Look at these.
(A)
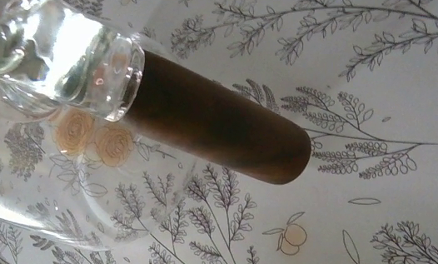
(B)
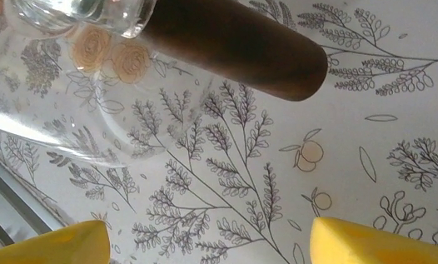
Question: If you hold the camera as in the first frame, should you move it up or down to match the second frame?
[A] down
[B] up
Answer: A

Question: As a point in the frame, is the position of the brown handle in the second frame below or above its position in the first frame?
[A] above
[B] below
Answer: A

